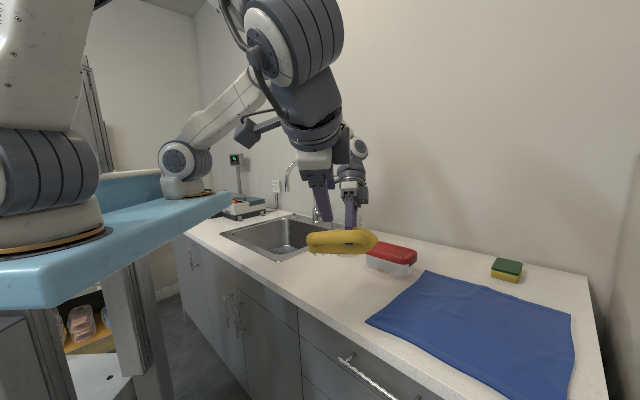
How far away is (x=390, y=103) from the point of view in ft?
3.367

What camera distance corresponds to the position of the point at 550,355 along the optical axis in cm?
43.5

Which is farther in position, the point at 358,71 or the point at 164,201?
the point at 358,71

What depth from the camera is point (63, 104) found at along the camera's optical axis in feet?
0.979

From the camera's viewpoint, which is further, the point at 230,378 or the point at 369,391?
the point at 230,378

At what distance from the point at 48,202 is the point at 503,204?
3.561 ft

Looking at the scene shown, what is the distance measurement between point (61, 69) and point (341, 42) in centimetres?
32.8

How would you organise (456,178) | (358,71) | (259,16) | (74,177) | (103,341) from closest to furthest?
(259,16)
(74,177)
(456,178)
(358,71)
(103,341)

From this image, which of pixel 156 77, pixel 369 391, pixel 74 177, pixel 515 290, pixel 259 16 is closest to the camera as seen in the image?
pixel 259 16

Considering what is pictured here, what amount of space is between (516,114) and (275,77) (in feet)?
2.840

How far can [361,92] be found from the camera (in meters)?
1.116

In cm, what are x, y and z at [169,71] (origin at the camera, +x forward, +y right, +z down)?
(215.6, -135.6, -115.8)

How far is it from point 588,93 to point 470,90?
0.936ft

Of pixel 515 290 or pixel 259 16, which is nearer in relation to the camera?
pixel 259 16

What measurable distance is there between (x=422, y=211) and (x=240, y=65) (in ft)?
5.499

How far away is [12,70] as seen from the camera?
246mm

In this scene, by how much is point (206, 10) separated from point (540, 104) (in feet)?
8.103

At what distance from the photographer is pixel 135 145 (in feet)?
6.682

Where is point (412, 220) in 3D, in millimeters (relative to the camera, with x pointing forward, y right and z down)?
(1043, 403, 89)

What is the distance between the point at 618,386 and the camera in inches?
20.34

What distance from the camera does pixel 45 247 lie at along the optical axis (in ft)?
0.938

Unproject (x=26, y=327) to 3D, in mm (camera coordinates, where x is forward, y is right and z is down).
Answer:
(416, -510, 222)

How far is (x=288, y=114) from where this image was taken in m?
0.237
